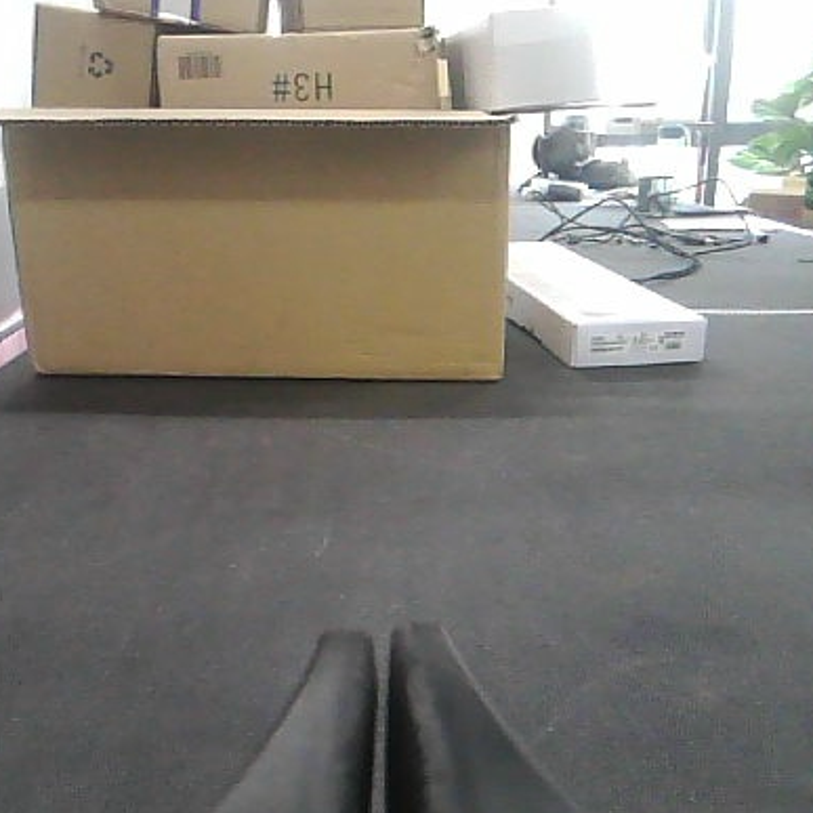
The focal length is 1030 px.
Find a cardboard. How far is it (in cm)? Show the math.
Position in the image: (194, 242)
Edge pixels: (16, 242), (504, 246)
Size in pixels = √((504 - 16)² + (246 - 242)²) = 488 px
Physical size ≈ 44.6 cm
Depth = focal length × physical size / size in pixels = 1030 × 44.6 / 488 = 94.1 cm
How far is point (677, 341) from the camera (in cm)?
105.1
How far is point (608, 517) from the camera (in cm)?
67.0
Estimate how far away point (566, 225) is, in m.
2.16
